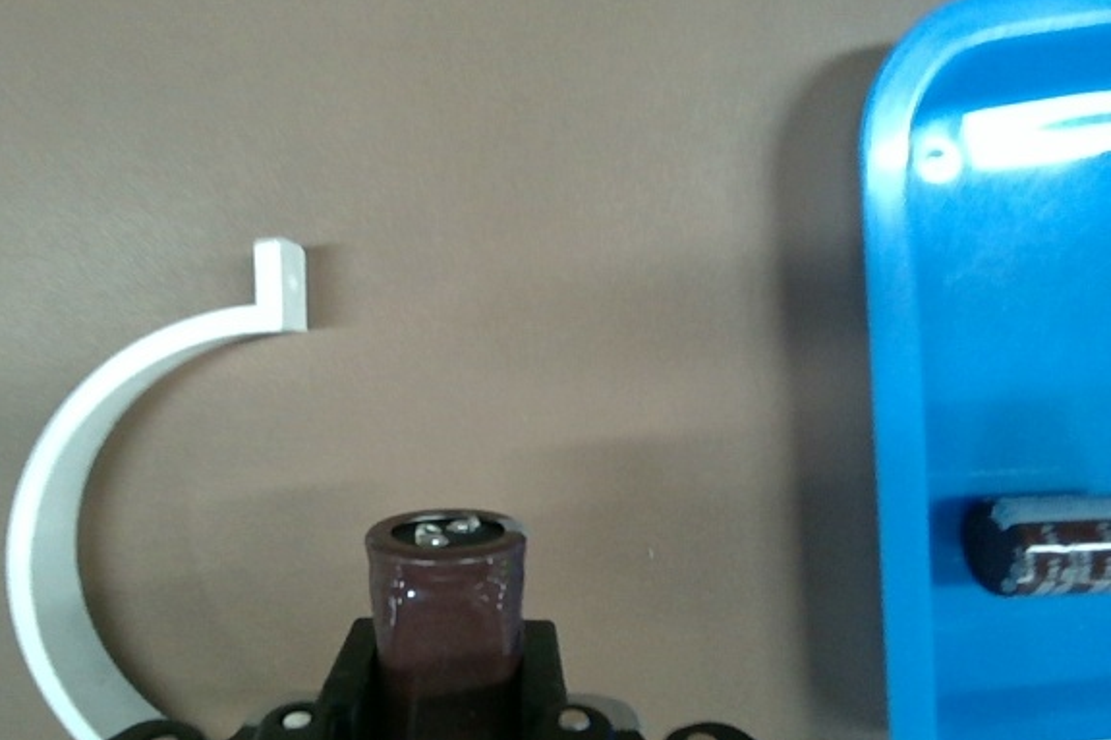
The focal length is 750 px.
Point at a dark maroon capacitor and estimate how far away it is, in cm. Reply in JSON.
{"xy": [443, 567], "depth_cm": 12.4}
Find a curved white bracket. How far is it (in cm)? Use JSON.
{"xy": [95, 702], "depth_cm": 23.1}
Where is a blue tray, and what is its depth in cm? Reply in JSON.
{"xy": [988, 113], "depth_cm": 22.2}
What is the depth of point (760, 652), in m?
0.251
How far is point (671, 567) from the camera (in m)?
0.246
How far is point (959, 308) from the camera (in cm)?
23.1
